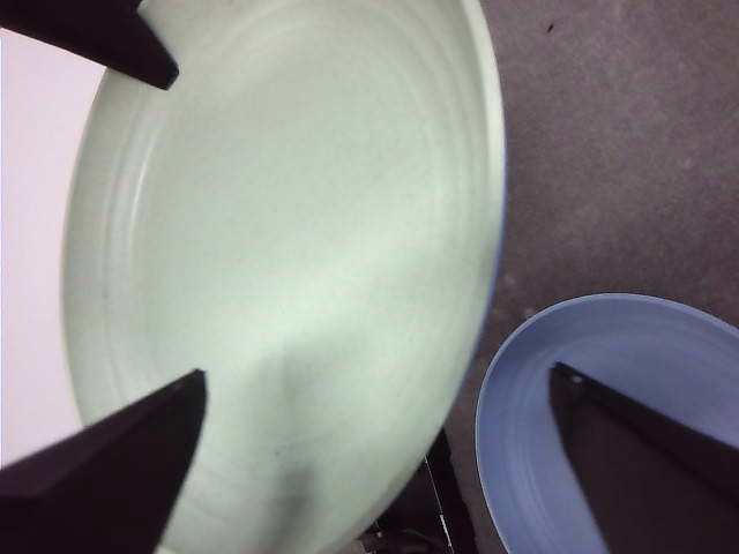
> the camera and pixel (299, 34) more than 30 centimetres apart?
no
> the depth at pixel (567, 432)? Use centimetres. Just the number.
12.2
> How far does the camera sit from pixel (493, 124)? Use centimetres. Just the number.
11.0
